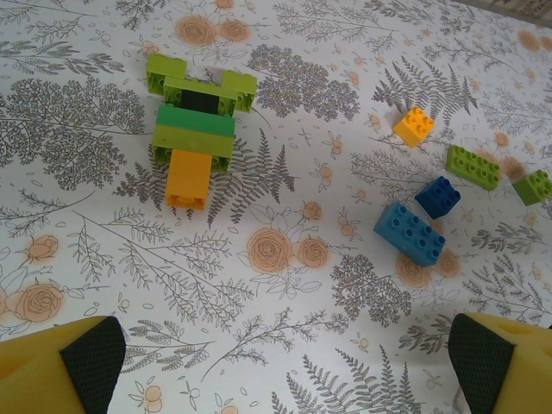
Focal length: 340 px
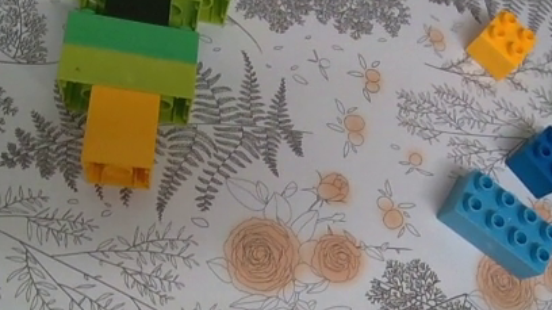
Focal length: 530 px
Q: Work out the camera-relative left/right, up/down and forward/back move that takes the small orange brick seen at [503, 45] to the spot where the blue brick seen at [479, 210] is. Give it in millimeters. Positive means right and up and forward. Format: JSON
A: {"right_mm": -35, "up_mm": -106, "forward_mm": -49}
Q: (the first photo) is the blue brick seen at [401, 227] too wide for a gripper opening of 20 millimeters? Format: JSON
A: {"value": true}
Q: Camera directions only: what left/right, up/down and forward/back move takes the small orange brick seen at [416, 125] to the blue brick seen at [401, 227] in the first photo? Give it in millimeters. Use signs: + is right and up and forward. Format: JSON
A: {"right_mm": -34, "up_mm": -109, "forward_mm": -46}
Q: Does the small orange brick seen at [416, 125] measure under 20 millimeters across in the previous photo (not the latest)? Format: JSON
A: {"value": false}
